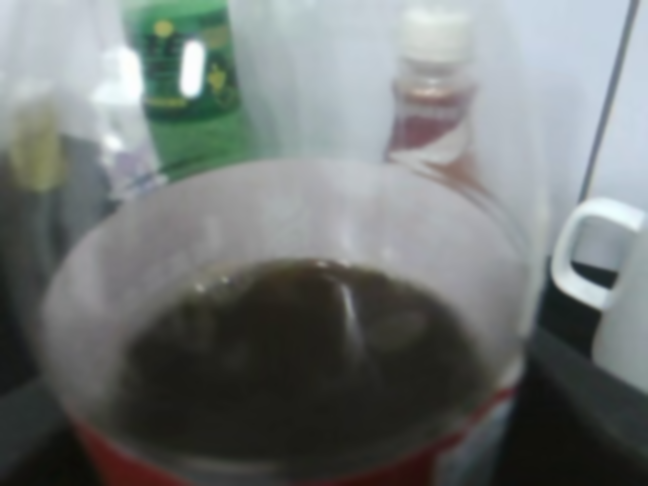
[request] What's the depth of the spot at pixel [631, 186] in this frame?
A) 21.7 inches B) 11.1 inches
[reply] B) 11.1 inches
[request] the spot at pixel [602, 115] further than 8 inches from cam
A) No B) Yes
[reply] B) Yes
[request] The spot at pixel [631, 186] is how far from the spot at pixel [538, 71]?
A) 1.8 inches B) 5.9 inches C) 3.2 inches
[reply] C) 3.2 inches
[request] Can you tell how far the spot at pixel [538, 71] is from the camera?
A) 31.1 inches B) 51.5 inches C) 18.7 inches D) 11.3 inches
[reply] D) 11.3 inches
